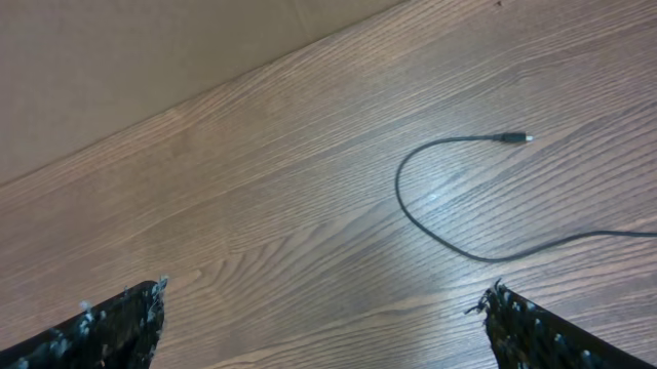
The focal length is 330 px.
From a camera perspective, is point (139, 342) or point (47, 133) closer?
point (139, 342)

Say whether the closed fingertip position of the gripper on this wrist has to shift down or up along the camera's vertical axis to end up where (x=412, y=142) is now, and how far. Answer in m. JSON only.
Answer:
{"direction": "up", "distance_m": 0.088}

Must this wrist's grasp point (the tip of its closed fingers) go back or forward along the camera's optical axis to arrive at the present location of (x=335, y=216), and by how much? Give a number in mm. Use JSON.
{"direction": "forward", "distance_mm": 339}

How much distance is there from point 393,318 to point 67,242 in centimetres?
50.7

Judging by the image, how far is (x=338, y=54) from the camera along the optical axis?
0.477 metres

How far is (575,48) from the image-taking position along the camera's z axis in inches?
16.10

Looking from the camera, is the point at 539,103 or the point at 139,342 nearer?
the point at 139,342

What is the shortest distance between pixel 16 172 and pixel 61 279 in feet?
0.669

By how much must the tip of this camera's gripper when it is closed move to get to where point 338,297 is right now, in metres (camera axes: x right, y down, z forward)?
(0.011, 0.106, 0.318)

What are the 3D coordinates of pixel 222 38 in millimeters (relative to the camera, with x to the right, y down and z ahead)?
(-140, -191, 432)

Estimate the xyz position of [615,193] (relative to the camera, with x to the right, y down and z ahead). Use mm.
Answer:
(320, 9, 370)

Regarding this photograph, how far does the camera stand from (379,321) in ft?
1.305

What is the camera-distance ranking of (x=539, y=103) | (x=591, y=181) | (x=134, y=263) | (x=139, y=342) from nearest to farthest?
(x=139, y=342) → (x=591, y=181) → (x=539, y=103) → (x=134, y=263)

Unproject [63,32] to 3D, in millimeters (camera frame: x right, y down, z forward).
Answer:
(-286, -164, 355)

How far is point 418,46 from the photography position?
454 mm

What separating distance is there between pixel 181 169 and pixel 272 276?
0.702 feet

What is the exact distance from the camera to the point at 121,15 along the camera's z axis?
359mm

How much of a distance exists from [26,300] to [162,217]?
0.262 metres

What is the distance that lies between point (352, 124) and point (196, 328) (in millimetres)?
346

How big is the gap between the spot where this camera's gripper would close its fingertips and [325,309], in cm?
34.1

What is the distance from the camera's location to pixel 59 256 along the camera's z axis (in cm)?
51.5

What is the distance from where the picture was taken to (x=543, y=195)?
0.386m

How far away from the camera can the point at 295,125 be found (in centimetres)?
47.1

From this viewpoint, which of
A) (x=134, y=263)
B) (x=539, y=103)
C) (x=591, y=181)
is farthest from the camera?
(x=134, y=263)

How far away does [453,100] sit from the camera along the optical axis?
0.430 m

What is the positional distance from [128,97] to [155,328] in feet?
1.580

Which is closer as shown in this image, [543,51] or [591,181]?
[591,181]
